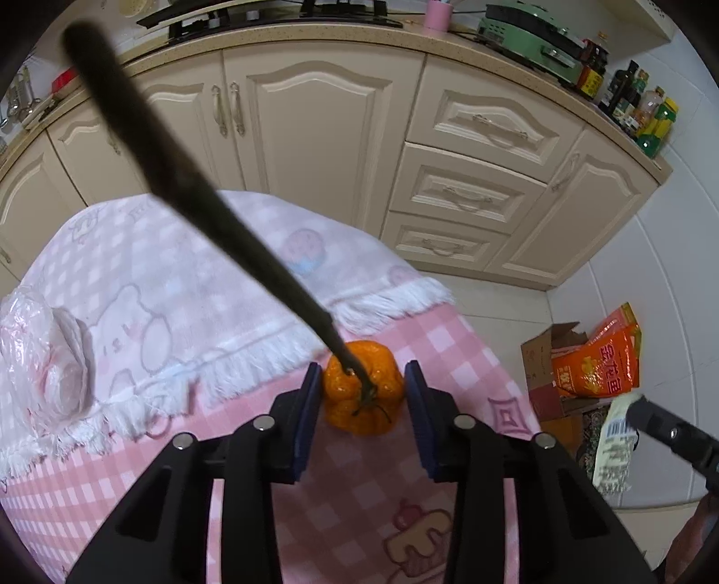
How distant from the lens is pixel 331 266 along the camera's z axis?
0.153 metres

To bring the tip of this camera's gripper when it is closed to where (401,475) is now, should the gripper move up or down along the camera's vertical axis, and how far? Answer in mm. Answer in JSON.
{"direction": "down", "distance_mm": 46}

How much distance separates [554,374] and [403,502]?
92.2cm

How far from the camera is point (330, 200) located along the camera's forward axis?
727 millimetres

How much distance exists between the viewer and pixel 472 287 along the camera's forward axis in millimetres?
1032

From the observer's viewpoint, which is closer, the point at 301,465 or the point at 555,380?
the point at 301,465

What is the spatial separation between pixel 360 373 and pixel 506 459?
0.198 ft

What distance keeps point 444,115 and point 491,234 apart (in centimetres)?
43.2

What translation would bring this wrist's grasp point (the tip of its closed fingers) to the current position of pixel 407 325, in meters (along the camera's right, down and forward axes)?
(0.024, -0.021, 0.013)

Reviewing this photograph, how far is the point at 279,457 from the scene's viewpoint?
66mm

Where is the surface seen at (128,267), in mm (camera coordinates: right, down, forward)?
(-159, -22, 138)

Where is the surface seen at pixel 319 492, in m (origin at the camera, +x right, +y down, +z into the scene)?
(-0.019, 0.086, 0.102)

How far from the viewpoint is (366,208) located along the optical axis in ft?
2.458

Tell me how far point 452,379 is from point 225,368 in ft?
0.373

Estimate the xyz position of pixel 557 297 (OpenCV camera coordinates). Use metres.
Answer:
(0.851, -0.011, 0.994)

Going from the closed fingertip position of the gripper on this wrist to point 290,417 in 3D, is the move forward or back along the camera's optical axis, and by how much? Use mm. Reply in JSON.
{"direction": "back", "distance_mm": 48}

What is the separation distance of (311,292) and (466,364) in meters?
0.091

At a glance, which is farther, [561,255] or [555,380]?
[561,255]

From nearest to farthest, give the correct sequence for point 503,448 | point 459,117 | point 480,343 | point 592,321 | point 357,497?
point 503,448 → point 357,497 → point 480,343 → point 459,117 → point 592,321

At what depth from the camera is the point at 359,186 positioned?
677mm

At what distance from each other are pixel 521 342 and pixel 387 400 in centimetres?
105.1

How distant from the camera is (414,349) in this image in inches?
5.43

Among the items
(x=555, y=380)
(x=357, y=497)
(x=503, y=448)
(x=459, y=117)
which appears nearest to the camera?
(x=503, y=448)

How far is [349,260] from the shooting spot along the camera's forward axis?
0.511 feet

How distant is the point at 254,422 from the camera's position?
7.6 centimetres

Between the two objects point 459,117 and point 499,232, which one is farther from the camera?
point 499,232

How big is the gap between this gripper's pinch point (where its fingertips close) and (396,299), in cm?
4.3
